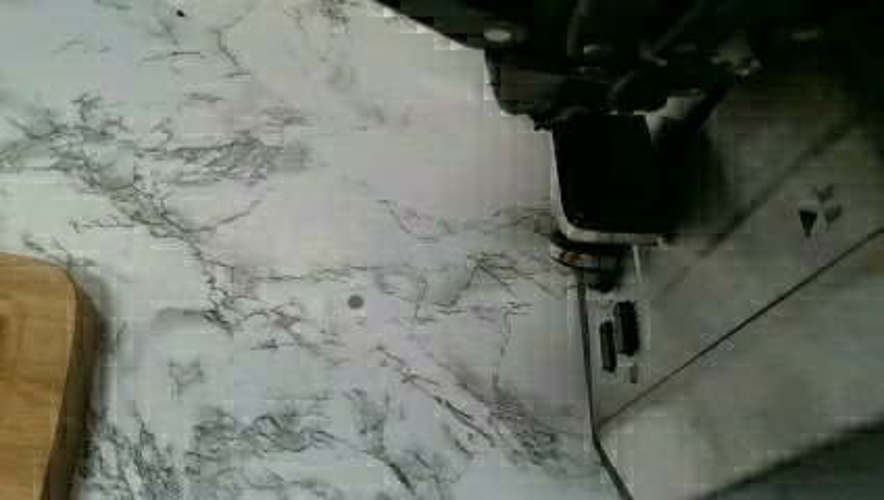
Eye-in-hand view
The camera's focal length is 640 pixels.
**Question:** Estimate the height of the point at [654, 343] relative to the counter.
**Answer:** 3.0 inches

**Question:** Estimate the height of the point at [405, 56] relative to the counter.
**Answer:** 0.0 inches

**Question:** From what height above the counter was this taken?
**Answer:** 9.1 inches

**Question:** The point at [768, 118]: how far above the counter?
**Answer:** 5.5 inches

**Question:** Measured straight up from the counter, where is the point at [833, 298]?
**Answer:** 5.5 inches

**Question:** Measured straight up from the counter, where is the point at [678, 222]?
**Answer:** 3.9 inches

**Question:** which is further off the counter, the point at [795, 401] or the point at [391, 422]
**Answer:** the point at [795, 401]

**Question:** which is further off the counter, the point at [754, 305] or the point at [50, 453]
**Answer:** the point at [754, 305]

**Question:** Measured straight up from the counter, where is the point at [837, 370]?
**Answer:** 5.1 inches

